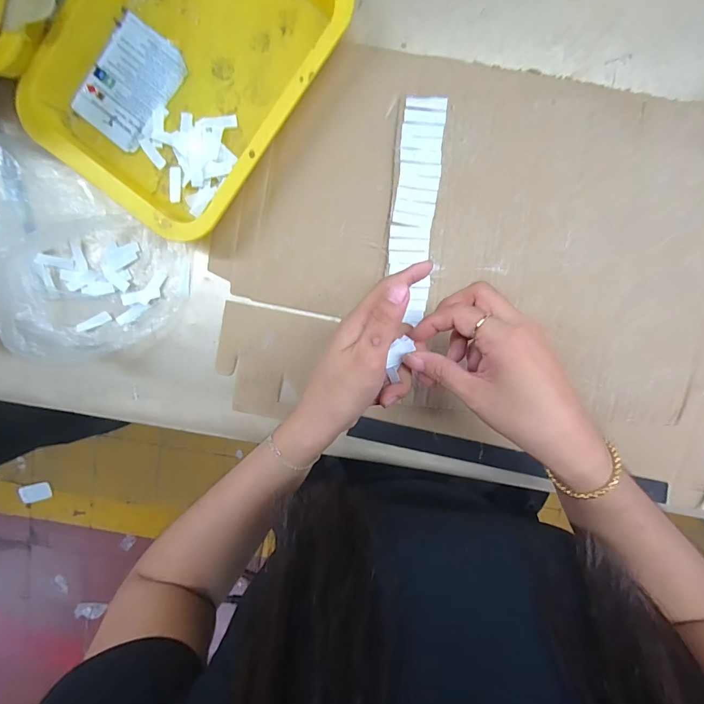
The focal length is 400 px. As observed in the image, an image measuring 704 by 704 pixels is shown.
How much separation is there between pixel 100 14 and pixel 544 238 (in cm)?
43.4

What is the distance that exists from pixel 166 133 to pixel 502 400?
369 mm

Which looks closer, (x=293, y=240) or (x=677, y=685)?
(x=677, y=685)

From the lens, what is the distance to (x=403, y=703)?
0.529 ft

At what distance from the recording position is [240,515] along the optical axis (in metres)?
0.290

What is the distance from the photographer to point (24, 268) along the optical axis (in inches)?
14.32

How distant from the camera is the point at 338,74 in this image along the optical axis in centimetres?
35.1

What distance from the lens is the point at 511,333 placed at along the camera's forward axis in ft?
0.810

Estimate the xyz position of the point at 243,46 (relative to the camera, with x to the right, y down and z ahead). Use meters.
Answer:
(-0.097, -0.271, 0.353)

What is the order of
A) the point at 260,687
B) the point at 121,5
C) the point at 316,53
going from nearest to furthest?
the point at 260,687, the point at 316,53, the point at 121,5

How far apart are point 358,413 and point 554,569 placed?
14.2 cm

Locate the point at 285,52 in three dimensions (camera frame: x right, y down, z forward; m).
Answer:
(-0.059, -0.267, 0.355)

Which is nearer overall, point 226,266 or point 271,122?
point 271,122

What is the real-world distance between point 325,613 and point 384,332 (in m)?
0.161

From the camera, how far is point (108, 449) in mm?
1196

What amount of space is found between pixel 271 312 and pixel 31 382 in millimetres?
261

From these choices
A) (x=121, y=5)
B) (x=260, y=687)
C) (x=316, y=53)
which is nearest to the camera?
(x=260, y=687)

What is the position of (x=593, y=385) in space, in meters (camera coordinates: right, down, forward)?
(0.227, 0.031, 0.373)

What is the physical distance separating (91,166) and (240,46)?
167 millimetres

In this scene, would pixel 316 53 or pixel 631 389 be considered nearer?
pixel 316 53

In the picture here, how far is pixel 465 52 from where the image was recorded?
0.348 m

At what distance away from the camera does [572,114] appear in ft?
1.136

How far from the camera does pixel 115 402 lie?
16.20 inches
